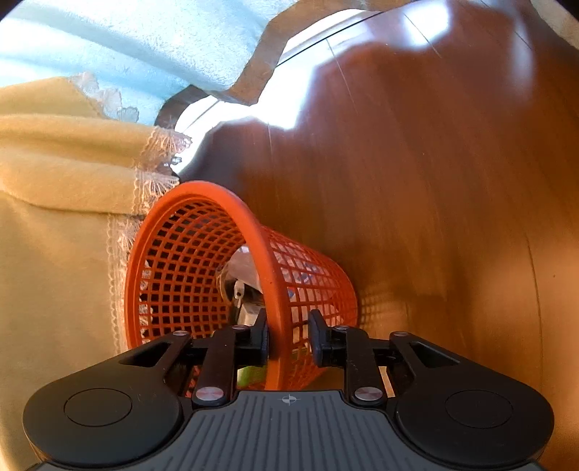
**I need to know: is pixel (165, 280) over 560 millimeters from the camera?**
no

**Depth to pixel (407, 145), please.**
232 millimeters

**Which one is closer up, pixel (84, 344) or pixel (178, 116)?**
pixel (84, 344)

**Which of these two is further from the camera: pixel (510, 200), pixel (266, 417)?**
pixel (510, 200)

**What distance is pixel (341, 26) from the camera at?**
299 millimeters

